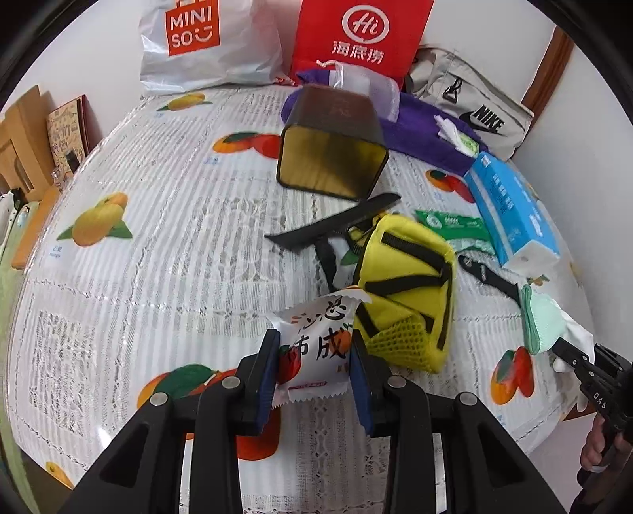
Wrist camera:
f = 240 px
Please identify which of the open tin at (x=332, y=166) and point (x=419, y=147) is nearest the camera. For the open tin at (x=332, y=166) versus point (x=419, y=147), closer to the camera is the open tin at (x=332, y=166).
Please identify which of point (x=198, y=343) and point (x=322, y=172) is nearest the camera. For point (x=198, y=343) versus point (x=322, y=172), closer to the camera is point (x=198, y=343).
Please identify which of the snack packet at (x=315, y=348) and point (x=190, y=241) is nearest the camera. For the snack packet at (x=315, y=348) versus point (x=190, y=241), closer to the camera is the snack packet at (x=315, y=348).
Please identify which of point (x=505, y=366) and point (x=299, y=476) is nearest the camera. For point (x=505, y=366) versus point (x=299, y=476), closer to the camera is point (x=299, y=476).
Camera-to-point (x=134, y=311) range in cm? No need to be exact. Point (x=134, y=311) appears at a camera distance of 12 cm.
I want to know how far the open tin at (x=332, y=166) is from the snack packet at (x=315, y=348). Report lengths in cm. No need to be exact. The Euclidean distance from the open tin at (x=332, y=166) to the snack packet at (x=315, y=348) measures 14 cm.
Point (x=198, y=343) to point (x=419, y=147), how far in cm? No need to be exact. distance from point (x=198, y=343) to point (x=419, y=147) is roughly 32 cm
